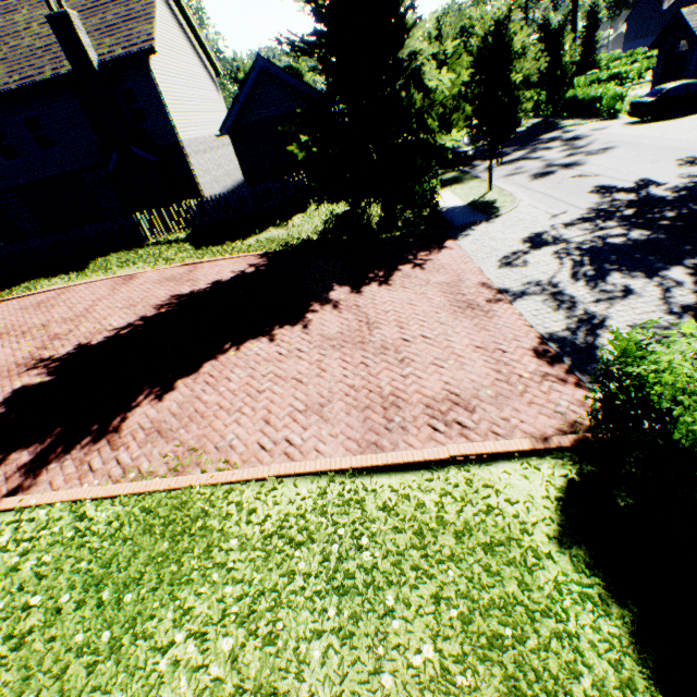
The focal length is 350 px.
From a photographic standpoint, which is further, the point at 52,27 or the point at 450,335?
the point at 52,27

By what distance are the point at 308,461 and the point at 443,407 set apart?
7.53 feet

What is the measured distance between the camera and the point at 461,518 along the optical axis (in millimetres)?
4172

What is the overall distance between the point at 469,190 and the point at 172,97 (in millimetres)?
15193

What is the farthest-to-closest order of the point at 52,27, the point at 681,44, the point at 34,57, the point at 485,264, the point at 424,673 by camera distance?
1. the point at 681,44
2. the point at 34,57
3. the point at 52,27
4. the point at 485,264
5. the point at 424,673

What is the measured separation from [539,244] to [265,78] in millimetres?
14352

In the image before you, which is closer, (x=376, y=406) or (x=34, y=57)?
(x=376, y=406)

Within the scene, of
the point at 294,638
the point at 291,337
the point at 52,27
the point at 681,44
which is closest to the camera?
the point at 294,638

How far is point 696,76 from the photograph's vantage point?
27.8m

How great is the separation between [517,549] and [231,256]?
41.4 feet

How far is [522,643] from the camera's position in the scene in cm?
309

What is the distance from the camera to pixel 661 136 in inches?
689

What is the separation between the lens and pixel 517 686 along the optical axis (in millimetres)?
2844

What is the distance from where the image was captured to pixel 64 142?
56.1 ft

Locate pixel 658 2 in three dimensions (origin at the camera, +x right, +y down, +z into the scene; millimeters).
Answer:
(55650, -62105, 62594)

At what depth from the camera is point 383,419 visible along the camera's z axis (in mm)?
5527

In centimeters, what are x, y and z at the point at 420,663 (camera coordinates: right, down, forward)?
(63, 276, 305)

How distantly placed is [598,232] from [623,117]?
886 inches

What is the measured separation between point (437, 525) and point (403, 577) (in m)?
0.74

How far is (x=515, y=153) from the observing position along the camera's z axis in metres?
22.2

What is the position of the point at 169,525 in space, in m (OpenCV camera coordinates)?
(-2.23, 2.21, 4.34)

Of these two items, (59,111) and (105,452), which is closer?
(105,452)

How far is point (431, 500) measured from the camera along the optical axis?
14.4ft
